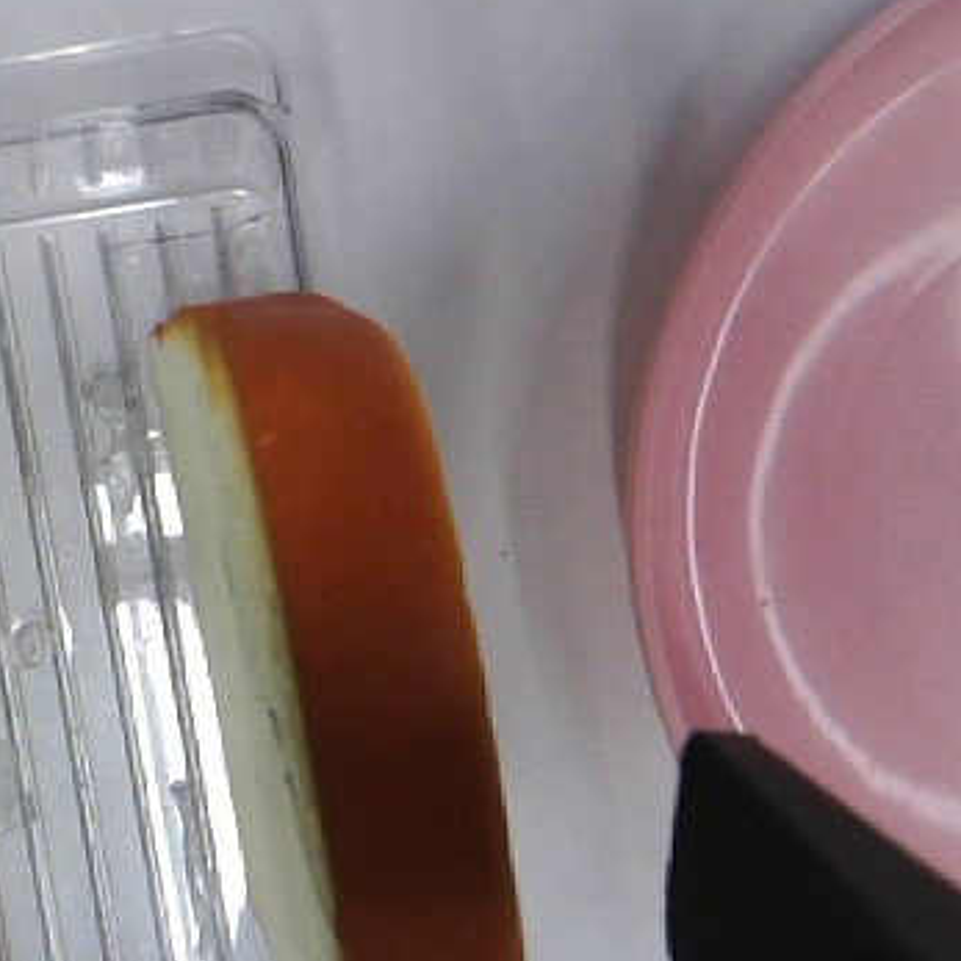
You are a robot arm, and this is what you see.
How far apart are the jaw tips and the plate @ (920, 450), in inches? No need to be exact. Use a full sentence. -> Measured at the fingertips, my distance to the plate @ (920, 450) is 7 in.
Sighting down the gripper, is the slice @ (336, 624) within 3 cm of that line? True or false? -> True.
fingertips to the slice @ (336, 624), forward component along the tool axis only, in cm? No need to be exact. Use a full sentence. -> Counting only the direction the gripper points, the slice @ (336, 624) is ahead of the jaw tips by 1 cm.
